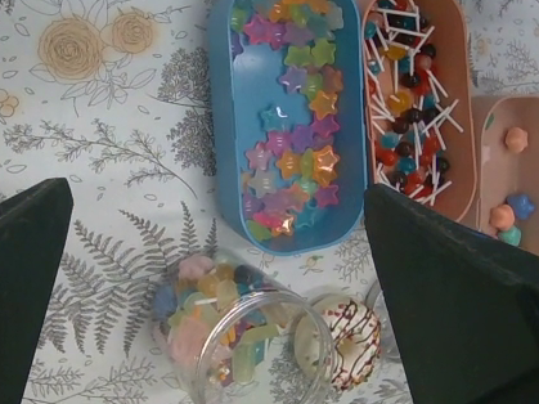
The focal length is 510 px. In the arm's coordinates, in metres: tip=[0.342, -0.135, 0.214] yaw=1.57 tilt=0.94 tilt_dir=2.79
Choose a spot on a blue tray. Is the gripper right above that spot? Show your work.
Blue tray: pixel (246, 88)
Spot straight below the gripper: (92, 154)
Error right in the picture ≈ 0.106 m
Error up in the picture ≈ 0.046 m
Picture right, in the arm's axes = (cos(yaw), sin(yaw)) = (cos(1.57), sin(1.57)) = (0.001, 1.000)
Picture up, in the arm's axes = (-sin(yaw), cos(yaw)) = (-1.000, 0.001)
Move = error right * picture right + error up * picture up = 0.106 * (0.001, 1.000) + 0.046 * (-1.000, 0.001) = (-0.046, 0.106) m
Target = tip + move = (0.342, -0.135) + (-0.046, 0.106) = (0.296, -0.029) m
Length of the move = sqrt((-0.046)^2 + 0.106^2) = 0.116 m
Lined up (within 0.02 m)? 0.116 >= 0.02, so no
